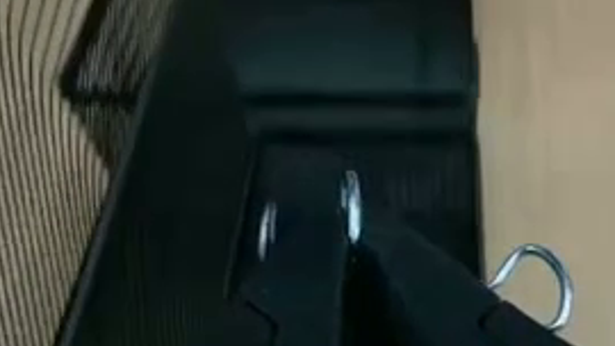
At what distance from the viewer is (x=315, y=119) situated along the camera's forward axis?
0.224 m

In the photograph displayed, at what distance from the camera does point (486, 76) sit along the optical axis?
23.2 centimetres

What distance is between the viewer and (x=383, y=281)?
3.28 inches

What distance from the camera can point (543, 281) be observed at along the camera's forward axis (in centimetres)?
19.0

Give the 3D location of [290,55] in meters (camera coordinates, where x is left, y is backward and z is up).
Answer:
(0.006, -0.243, 0.039)

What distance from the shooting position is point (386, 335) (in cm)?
8.2

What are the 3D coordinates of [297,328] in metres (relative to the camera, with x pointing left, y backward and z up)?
(0.001, -0.070, -0.014)

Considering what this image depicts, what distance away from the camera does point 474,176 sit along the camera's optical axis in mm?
205

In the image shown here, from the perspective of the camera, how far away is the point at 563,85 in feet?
0.741

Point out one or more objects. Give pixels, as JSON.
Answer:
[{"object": "small black clip", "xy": [351, 212]}]

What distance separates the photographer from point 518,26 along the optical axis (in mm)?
243
